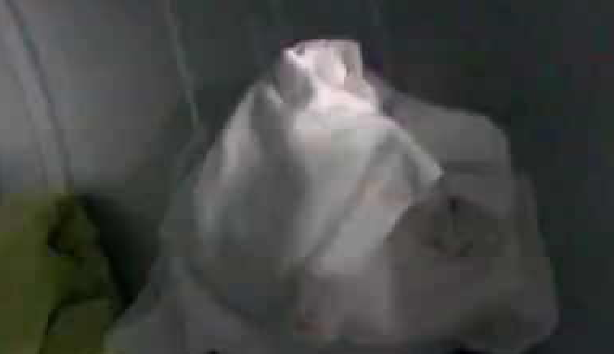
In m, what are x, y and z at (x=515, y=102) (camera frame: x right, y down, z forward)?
(0.060, -0.021, 0.153)

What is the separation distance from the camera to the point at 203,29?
0.589 ft

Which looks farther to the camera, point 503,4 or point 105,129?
point 105,129

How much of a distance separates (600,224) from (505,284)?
1.33 inches

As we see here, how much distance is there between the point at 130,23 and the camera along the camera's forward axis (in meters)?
0.188

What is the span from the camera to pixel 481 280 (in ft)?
0.496

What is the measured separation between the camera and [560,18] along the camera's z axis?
0.144 meters

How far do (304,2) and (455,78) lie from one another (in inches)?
2.03

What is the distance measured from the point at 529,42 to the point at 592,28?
16 mm

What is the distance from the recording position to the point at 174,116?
0.631ft

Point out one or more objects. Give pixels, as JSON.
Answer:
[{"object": "white-grey cloth", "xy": [338, 219]}]

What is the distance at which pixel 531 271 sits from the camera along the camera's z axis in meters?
0.150

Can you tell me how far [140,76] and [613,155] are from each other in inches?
6.11

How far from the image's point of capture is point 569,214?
0.156 meters

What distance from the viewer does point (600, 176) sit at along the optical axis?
151mm

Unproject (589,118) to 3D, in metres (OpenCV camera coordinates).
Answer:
(0.079, -0.016, 0.148)
